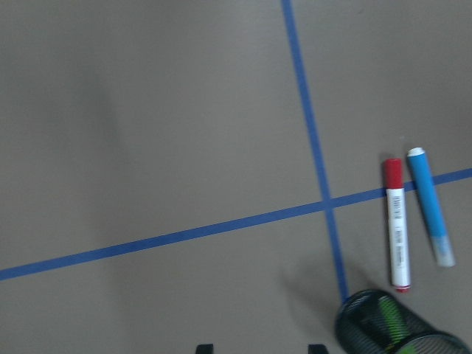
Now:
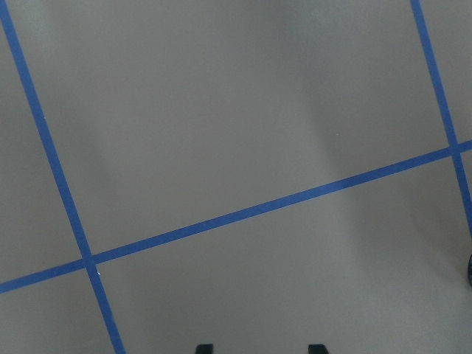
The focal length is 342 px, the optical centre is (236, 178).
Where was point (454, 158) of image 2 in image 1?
[326, 213]
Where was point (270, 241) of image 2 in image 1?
[127, 283]
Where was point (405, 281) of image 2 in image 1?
[267, 333]
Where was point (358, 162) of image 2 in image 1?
[226, 209]
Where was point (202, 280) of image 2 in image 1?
[51, 318]
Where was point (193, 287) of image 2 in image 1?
[41, 324]
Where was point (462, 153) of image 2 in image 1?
[334, 209]
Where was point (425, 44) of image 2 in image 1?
[305, 95]
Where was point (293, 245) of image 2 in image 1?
[152, 289]
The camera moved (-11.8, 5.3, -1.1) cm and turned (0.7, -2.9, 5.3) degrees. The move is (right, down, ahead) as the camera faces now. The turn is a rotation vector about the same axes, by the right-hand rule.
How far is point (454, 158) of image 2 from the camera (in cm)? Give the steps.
In image 1: (326, 213)
Lens distortion: small
Corrected for the turn = (326, 213) rotated by (-0.7, 2.9, -5.3) degrees = (348, 208)
Disparity in x = 348 - 454 = -106 px
Pixels from centre = 348 - 236 = 112 px
Depth = (focal length * move right - pixels from centre * move ahead) / disparity = (342 * (-11.8) - 112 * (-1.1)) / (-106) = (-4035.6 - (-123.2)) / (-106) = -3912.4 / (-106) = 36.9 cm
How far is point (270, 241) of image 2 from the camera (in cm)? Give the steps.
In image 1: (127, 283)
Lens distortion: small
Corrected for the turn = (127, 283) rotated by (-0.7, 2.9, -5.3) degrees = (156, 295)
Disparity in x = 156 - 270 = -114 px
Pixels from centre = 156 - 236 = -80 px
Depth = (focal length * move right - pixels from centre * move ahead) / disparity = (342 * (-11.8) - (-80) * (-1.1)) / (-114) = (-4035.6 - 88) / (-114) = -4123.6 / (-114) = 36.2 cm
